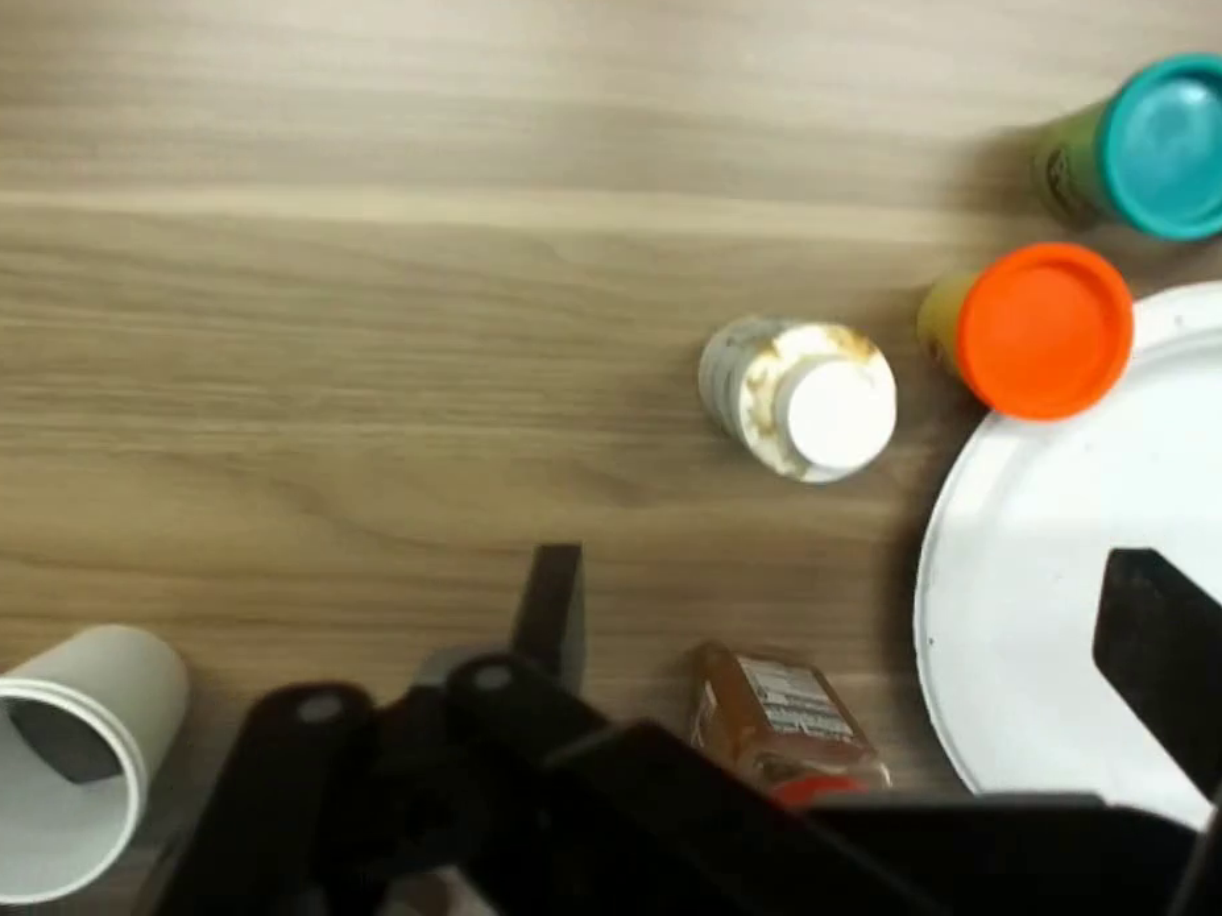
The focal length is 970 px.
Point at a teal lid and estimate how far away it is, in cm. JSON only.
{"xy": [1188, 127], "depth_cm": 27.3}
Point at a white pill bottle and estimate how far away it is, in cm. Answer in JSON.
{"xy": [795, 373], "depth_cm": 23.2}
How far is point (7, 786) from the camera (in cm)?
28.1
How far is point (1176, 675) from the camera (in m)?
0.136
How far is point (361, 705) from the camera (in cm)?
10.9
